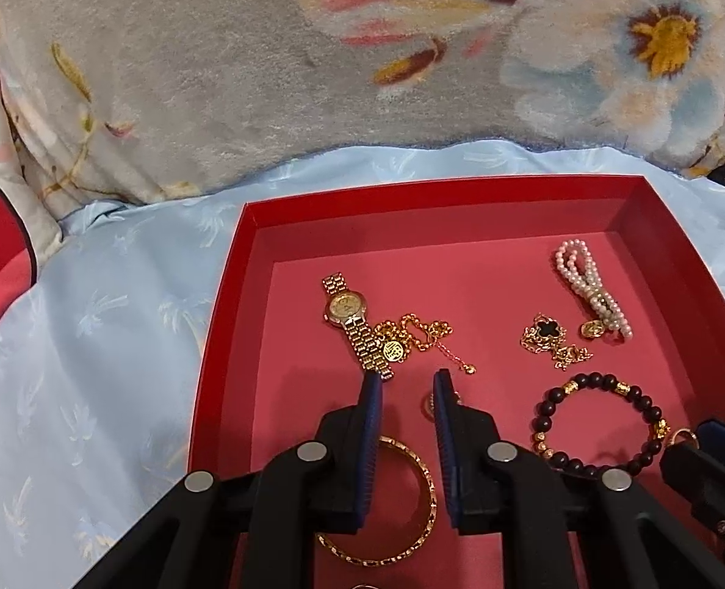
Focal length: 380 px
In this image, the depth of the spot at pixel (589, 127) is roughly 0.242m.
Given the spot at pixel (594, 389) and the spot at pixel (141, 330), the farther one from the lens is the spot at pixel (141, 330).
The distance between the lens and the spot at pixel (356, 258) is 0.224m.
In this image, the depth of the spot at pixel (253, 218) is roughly 0.203m.
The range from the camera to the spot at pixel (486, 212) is 0.201m.
